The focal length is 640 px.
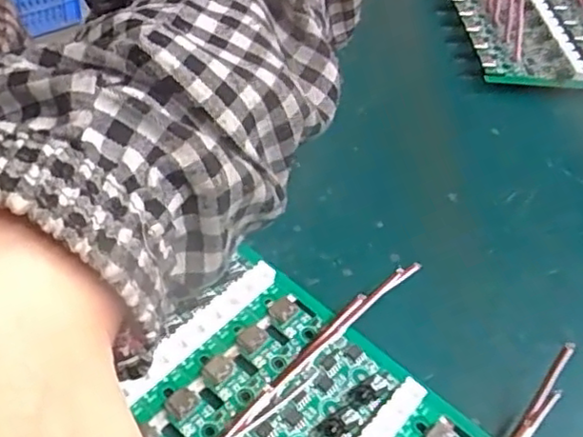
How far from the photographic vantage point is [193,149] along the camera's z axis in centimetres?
16.9

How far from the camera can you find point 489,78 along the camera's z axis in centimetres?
34.0

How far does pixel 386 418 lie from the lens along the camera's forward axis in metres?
0.202

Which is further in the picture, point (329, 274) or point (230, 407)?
point (329, 274)

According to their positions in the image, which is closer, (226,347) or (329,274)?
(226,347)

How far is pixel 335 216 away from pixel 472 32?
162 mm

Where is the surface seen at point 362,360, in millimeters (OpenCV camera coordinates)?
(23, 47, 219)

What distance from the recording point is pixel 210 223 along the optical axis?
182 millimetres

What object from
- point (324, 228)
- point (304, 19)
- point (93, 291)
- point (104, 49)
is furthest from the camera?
point (324, 228)

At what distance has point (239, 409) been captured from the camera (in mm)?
201

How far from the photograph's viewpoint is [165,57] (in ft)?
0.599

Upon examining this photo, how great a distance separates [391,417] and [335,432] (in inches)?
0.69

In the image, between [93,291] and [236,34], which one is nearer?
[93,291]

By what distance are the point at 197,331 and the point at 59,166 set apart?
0.085 meters

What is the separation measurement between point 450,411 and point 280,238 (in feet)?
0.287

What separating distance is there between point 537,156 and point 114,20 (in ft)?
0.699

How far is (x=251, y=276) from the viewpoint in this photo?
229 mm

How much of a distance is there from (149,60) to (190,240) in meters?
0.054

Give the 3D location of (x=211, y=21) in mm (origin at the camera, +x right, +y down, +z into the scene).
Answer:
(-27, -66, 208)

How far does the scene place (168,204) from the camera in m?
0.172

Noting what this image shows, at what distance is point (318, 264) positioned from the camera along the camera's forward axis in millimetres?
247

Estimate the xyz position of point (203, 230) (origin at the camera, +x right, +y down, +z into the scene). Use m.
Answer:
(-0.026, 0.003, 0.184)

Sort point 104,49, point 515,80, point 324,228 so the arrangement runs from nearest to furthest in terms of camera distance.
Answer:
point 104,49 < point 324,228 < point 515,80
